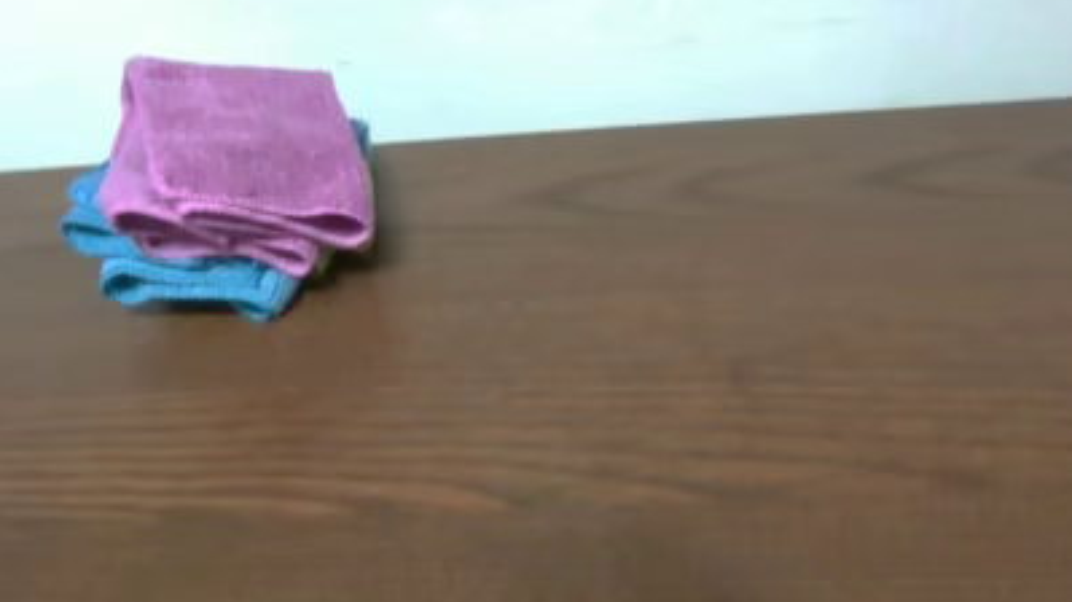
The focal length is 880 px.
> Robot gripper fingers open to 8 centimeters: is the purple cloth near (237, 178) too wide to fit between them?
Yes.
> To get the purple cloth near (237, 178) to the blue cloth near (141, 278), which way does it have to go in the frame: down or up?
Down.
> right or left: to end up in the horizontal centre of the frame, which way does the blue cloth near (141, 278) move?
Right.
